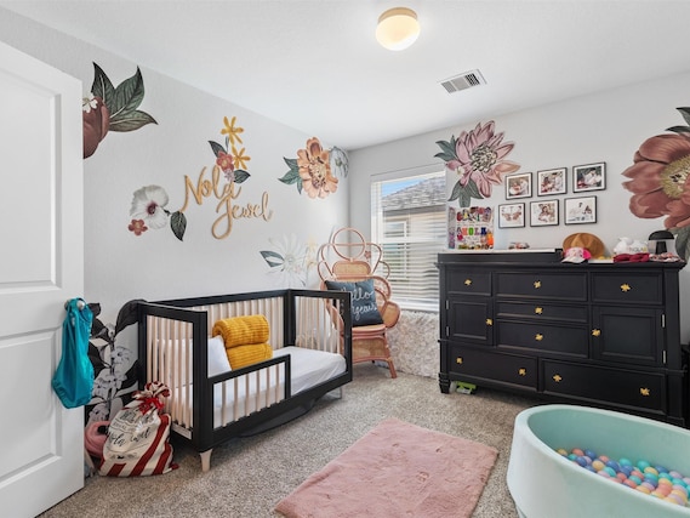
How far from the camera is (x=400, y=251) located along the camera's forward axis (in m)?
3.96

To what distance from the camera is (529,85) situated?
2.68 meters

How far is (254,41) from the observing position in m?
2.11

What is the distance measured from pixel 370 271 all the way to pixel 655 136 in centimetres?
265

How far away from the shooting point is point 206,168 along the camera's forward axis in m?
2.75

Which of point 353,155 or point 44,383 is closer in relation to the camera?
point 44,383

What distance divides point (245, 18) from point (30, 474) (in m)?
2.47

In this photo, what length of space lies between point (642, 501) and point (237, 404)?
186cm

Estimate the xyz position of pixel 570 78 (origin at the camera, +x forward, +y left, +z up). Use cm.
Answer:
(256, -167, 134)

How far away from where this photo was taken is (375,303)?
3585 millimetres

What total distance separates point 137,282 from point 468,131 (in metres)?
3.15

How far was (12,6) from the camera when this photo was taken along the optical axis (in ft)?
5.92

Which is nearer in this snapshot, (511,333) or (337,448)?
(337,448)

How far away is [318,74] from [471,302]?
83.5 inches

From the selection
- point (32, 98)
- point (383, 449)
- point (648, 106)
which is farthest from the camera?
point (648, 106)

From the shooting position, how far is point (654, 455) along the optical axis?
166cm

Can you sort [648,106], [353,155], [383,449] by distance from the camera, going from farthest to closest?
[353,155]
[648,106]
[383,449]

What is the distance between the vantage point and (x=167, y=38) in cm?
208

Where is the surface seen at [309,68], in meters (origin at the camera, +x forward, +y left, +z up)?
(2.42, 0.24, 1.32)

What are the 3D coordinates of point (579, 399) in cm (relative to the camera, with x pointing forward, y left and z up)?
(241, -163, -98)

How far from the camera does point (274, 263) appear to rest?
10.9ft

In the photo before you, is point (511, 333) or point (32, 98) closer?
point (32, 98)

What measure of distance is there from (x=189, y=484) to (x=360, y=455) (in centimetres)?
93
